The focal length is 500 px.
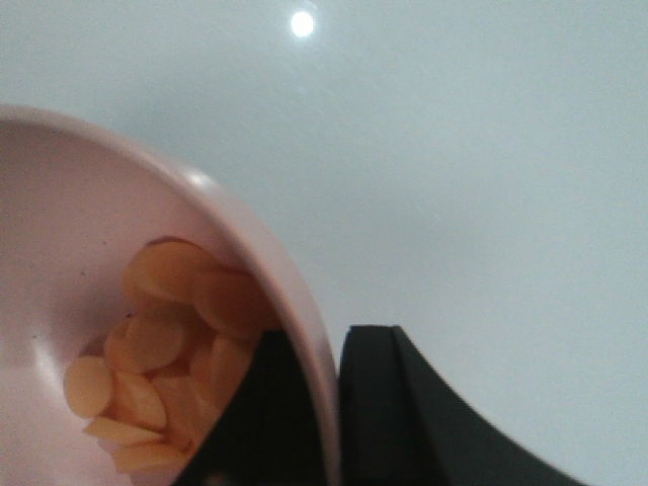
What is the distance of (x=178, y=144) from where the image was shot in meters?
0.267

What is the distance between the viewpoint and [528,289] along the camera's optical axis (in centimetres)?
24.4

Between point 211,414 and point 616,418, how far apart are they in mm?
195

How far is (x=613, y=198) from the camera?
247mm

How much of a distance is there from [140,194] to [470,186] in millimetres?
171

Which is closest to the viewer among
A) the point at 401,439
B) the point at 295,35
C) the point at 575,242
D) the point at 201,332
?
the point at 401,439

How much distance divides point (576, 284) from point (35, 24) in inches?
12.52

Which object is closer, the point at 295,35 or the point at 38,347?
the point at 38,347

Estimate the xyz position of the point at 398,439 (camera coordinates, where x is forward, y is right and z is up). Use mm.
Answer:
(79, 12, -33)

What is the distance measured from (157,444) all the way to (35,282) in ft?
0.195

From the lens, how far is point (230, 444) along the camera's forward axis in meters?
0.074

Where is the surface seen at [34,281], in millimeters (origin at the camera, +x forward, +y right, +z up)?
(148, -84, -15)

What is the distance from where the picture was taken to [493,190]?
0.252 m

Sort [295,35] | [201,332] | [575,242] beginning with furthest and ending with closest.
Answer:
[295,35] → [575,242] → [201,332]

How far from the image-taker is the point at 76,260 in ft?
0.486

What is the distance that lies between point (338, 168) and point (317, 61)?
60 millimetres

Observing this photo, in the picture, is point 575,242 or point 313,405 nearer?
point 313,405

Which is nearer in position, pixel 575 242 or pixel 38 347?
pixel 38 347

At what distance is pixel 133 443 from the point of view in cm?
14.7

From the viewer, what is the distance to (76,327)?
0.511ft

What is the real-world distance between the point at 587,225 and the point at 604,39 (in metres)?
0.097

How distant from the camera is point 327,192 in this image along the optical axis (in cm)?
25.7

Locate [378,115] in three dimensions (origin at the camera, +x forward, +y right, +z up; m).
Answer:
(0.261, 0.030, 0.060)
